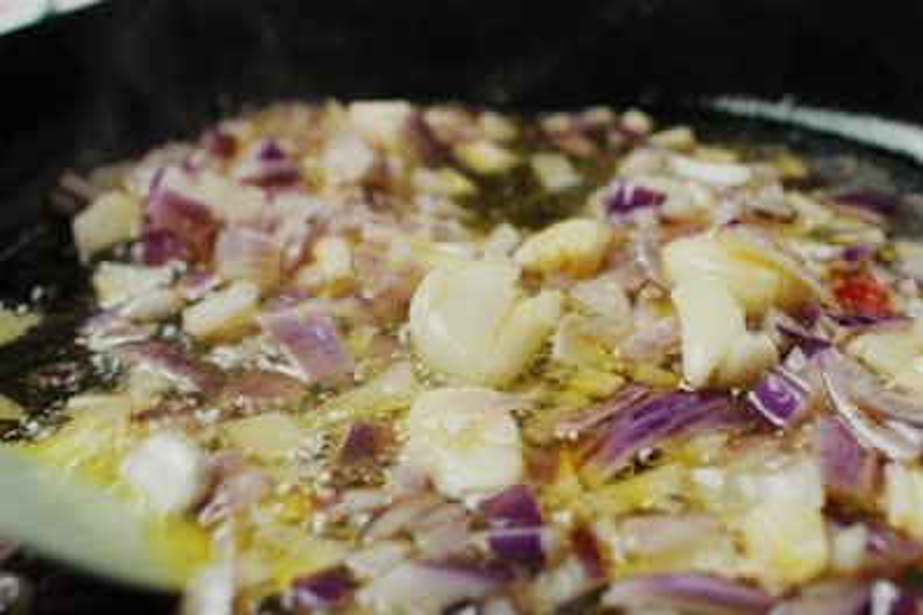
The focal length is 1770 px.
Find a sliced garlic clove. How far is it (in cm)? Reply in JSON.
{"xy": [478, 322], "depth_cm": 22.4}
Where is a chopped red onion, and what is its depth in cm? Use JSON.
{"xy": [886, 399], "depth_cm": 21.0}
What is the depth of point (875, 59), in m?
0.288
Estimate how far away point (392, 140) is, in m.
0.286
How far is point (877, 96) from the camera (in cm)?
29.0
